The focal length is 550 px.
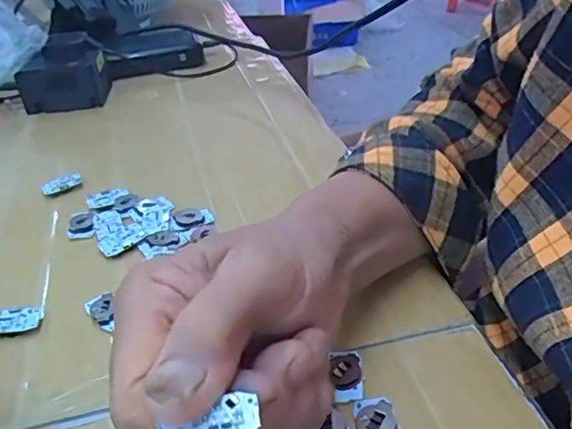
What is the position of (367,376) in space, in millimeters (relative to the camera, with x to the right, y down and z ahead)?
(39, 77, 256)

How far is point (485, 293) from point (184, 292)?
0.731 feet

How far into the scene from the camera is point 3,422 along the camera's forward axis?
245mm

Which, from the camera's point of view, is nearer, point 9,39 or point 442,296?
point 442,296

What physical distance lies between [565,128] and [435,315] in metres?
0.111

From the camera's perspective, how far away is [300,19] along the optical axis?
1808 millimetres

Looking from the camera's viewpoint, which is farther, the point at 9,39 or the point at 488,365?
the point at 9,39

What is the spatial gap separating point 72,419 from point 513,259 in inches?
8.91

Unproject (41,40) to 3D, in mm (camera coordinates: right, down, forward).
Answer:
(-233, -165, 522)

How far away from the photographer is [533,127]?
270mm

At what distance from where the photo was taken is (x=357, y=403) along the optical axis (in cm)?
24.6

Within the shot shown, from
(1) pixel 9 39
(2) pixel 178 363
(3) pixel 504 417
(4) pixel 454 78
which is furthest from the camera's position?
(1) pixel 9 39

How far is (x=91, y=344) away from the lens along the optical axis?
28.3 cm

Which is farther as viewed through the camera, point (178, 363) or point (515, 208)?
point (515, 208)

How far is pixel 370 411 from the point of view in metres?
0.239

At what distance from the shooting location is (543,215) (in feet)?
0.881

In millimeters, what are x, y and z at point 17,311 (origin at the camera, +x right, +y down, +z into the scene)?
(-150, 54, 297)

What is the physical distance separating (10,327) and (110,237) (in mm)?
84

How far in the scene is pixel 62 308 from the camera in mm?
304

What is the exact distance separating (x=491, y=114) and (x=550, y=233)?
110 mm

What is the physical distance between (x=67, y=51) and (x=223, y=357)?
455 millimetres

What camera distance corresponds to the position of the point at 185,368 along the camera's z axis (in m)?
0.157

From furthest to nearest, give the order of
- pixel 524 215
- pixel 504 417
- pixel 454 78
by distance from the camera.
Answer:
pixel 454 78 → pixel 524 215 → pixel 504 417
